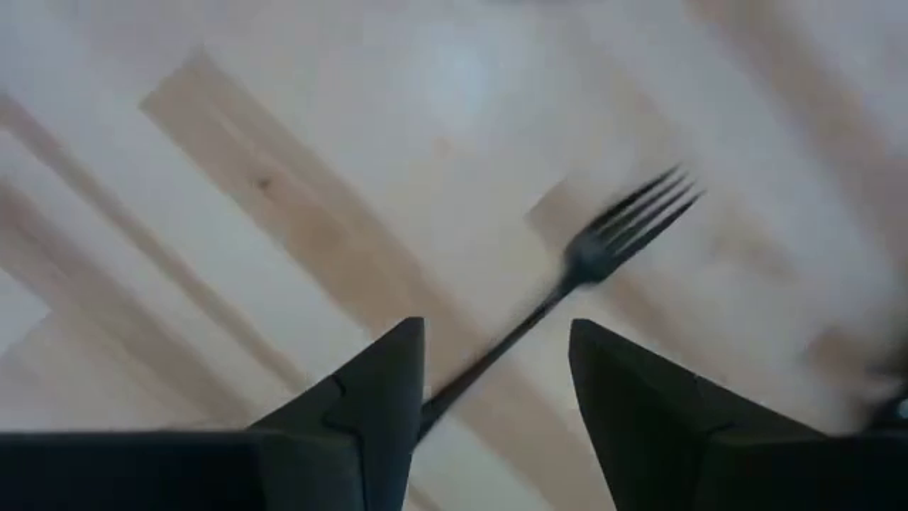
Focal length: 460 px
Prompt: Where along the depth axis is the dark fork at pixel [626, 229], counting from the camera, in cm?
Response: 22.5 cm.

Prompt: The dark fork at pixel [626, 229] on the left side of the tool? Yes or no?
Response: No.

